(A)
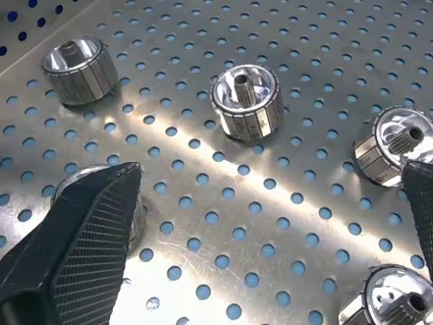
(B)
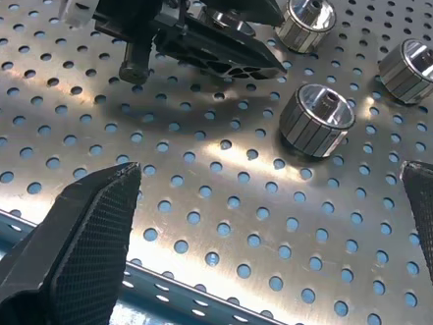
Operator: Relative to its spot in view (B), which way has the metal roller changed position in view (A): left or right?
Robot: left
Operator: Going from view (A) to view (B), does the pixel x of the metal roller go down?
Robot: no
